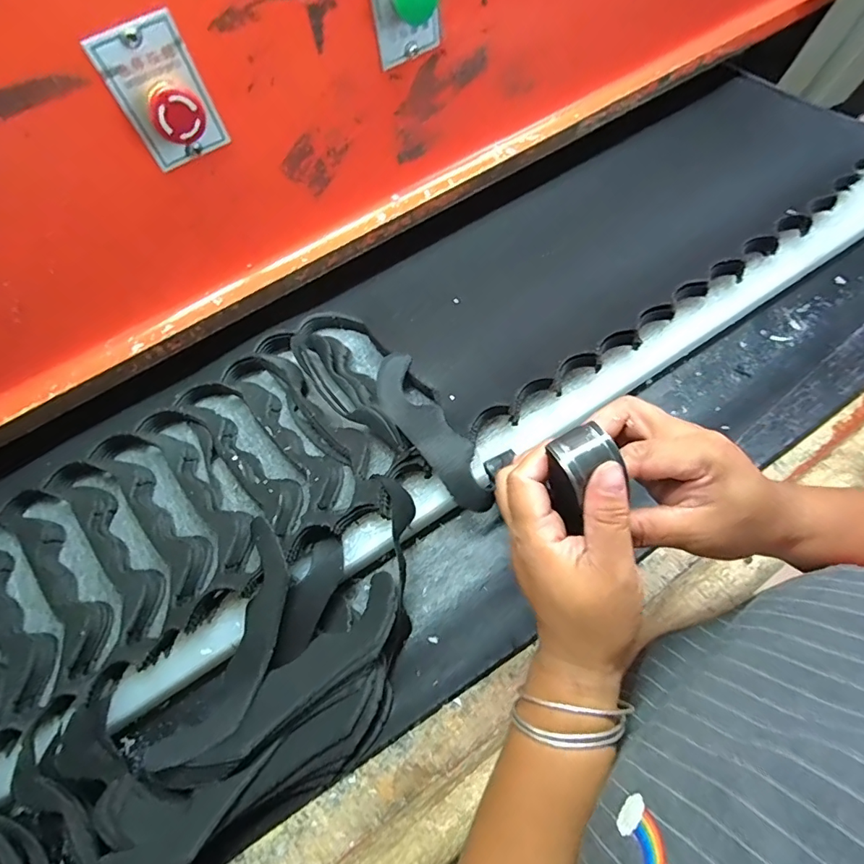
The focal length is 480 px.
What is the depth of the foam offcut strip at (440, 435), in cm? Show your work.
Endpoints: (382, 361), (488, 510)
Actual span ~ 18.5 cm
Span in the image = sqrt((488 - 382)**2 + (510 - 361)**2) = 183 px
Distance = focal length * actual span / span in the image = 480 * 18.5 / 183 = 48.5 cm
